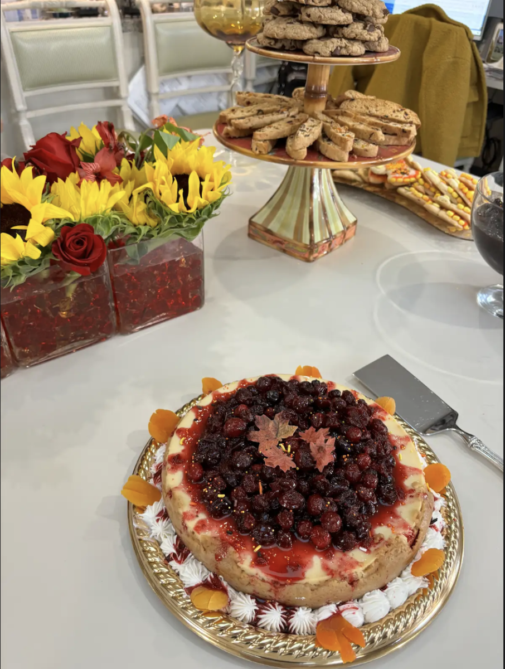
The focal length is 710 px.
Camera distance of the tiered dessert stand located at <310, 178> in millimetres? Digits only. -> 1102
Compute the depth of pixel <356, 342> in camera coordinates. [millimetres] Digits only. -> 968
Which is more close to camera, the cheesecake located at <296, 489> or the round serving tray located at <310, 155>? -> cheesecake
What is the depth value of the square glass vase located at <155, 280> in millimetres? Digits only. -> 934
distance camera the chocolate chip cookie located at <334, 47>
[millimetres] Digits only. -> 908
